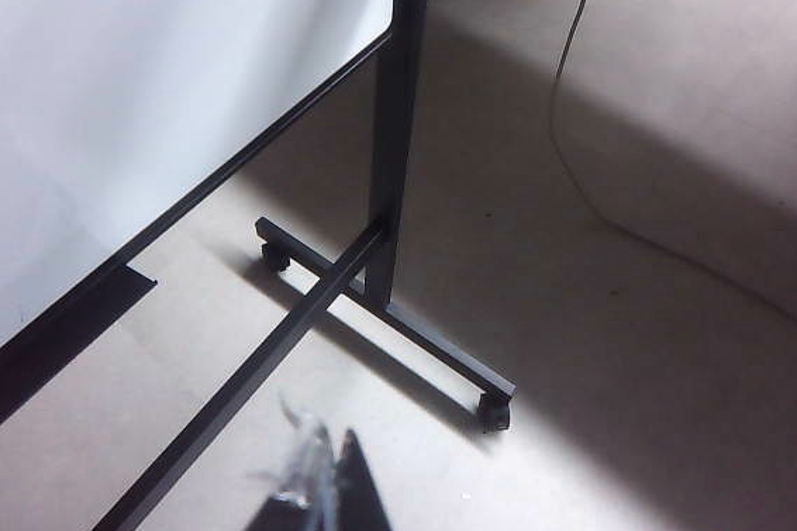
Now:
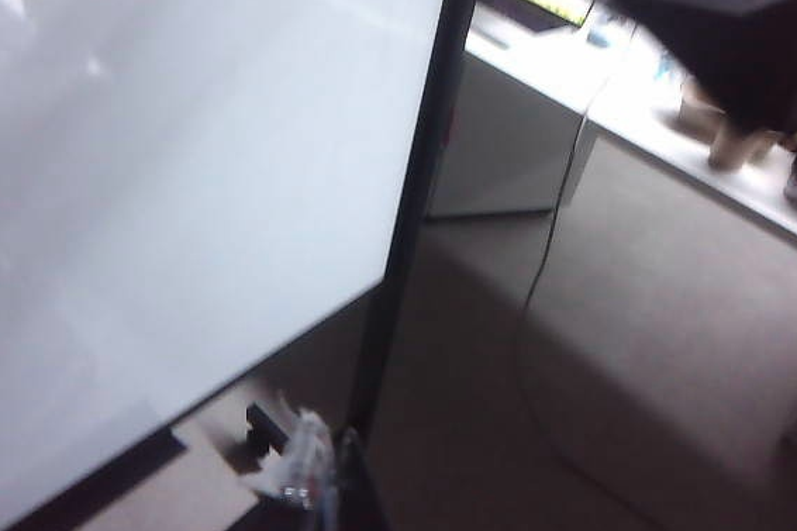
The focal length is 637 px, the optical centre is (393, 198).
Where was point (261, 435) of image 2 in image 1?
[276, 248]
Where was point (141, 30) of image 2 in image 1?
out of view
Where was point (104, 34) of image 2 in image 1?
out of view
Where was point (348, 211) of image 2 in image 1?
out of view
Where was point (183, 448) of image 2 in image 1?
[152, 280]
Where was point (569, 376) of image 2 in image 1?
[607, 138]
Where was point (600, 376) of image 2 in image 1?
[642, 133]
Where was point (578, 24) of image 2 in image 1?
out of view
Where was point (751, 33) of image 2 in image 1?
out of view
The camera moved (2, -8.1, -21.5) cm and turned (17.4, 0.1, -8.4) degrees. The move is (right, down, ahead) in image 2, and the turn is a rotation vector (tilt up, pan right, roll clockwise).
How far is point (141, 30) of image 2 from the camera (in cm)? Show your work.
Same point in image 1: out of view, so can't triangulate
Depth by eye ≈ 38.5 cm
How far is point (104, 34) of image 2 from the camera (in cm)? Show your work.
Same point in image 1: out of view, so can't triangulate
Depth by eye ≈ 36.9 cm
